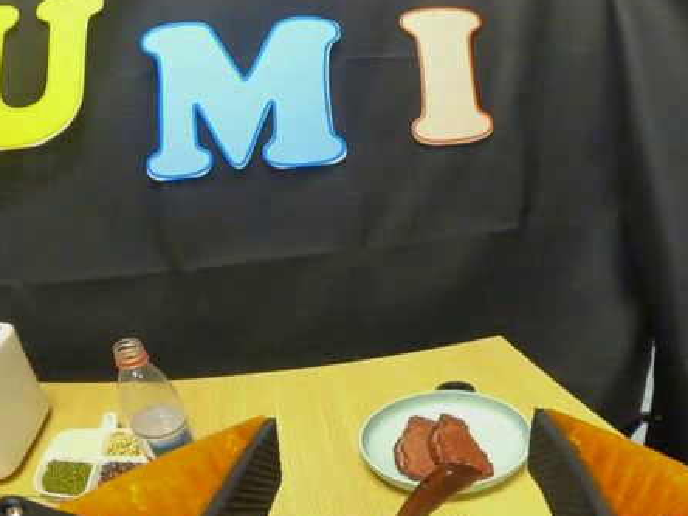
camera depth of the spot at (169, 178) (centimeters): 84.0
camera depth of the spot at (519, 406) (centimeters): 60.9
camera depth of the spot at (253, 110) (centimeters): 84.5
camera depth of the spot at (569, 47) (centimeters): 89.3
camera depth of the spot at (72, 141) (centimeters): 79.1
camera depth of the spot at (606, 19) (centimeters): 89.1
